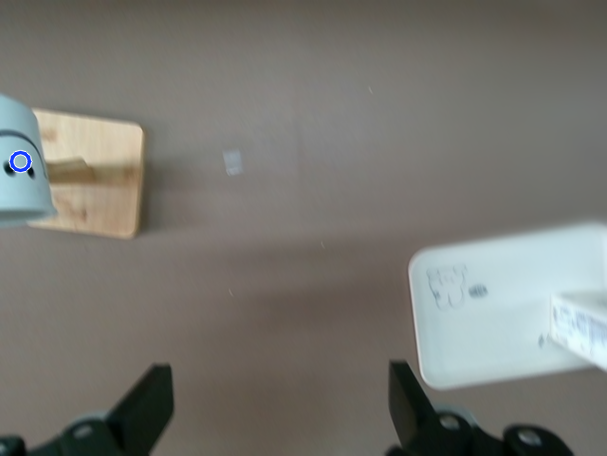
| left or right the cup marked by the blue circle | left |
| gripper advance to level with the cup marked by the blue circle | 110 millimeters |
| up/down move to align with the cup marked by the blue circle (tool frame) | up: 104 millimeters |
